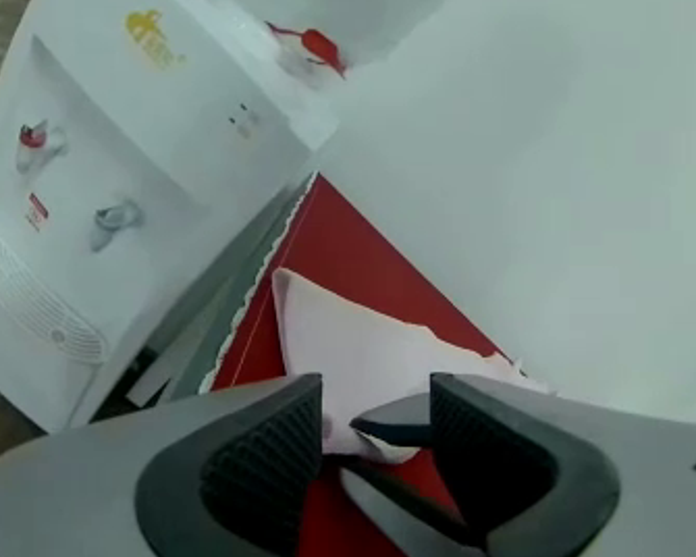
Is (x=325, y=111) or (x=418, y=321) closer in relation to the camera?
(x=325, y=111)

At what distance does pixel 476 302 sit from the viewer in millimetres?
620

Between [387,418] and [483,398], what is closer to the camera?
[483,398]

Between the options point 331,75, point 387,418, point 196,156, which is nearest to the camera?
point 387,418

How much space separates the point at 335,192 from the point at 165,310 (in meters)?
0.296

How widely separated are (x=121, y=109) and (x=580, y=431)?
303mm

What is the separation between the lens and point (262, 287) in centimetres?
20.2

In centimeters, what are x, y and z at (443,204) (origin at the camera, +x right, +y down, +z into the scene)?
(16.6, -12.7, 51.6)

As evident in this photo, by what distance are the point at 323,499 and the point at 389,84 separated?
0.498 m

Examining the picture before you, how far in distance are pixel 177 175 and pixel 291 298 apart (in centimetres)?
12.7

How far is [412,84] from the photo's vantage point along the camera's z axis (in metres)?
0.418

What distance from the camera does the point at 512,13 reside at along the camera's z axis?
0.347m

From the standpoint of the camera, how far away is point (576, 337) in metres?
0.683

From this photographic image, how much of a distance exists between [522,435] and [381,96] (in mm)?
483

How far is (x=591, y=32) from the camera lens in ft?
1.123

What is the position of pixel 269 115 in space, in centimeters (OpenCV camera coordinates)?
(-5.6, -10.9, 19.3)

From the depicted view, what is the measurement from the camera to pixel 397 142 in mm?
465

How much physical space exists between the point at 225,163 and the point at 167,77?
0.244ft

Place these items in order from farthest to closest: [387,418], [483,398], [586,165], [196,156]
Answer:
[586,165] > [196,156] > [387,418] > [483,398]

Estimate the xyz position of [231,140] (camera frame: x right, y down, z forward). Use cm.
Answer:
(-8.4, -9.4, 20.1)

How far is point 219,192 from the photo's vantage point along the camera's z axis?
221mm

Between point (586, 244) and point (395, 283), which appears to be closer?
point (395, 283)

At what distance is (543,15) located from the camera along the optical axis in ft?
1.119
